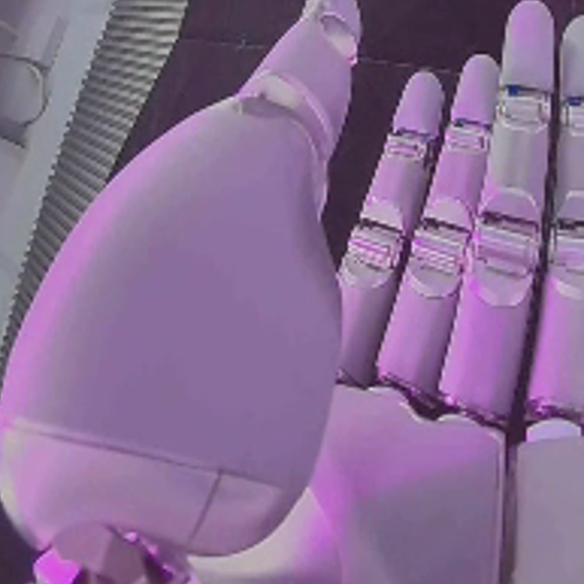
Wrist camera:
- Say the depth of pixel column 213, row 1. Answer in cm.
- ~109 centimeters
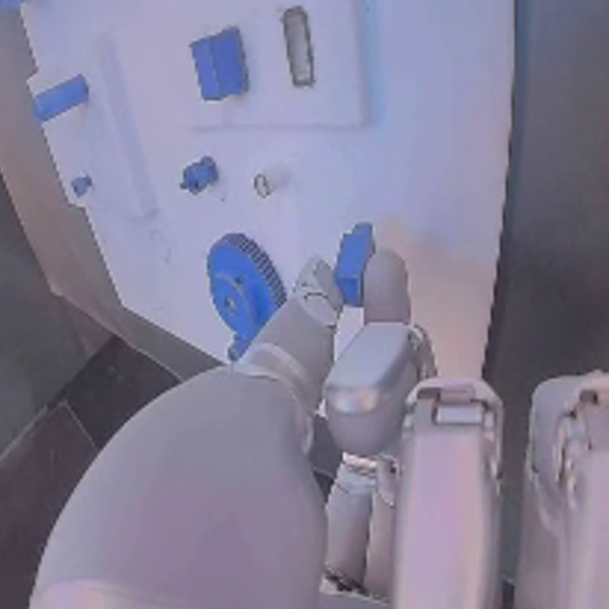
- Say the depth of the blue gear at column 243, row 279. Answer in cm.
- ~23 centimeters
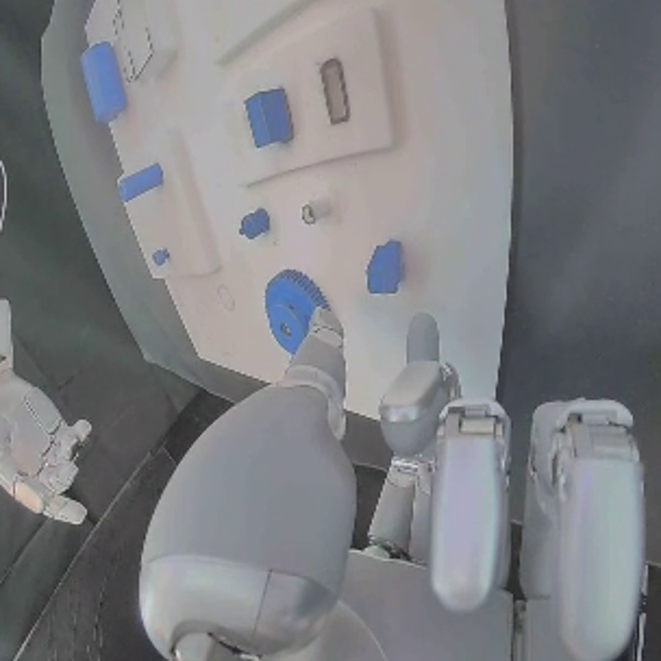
- Say the depth of the gear at column 292, row 314. Answer in cm.
- ~21 centimeters
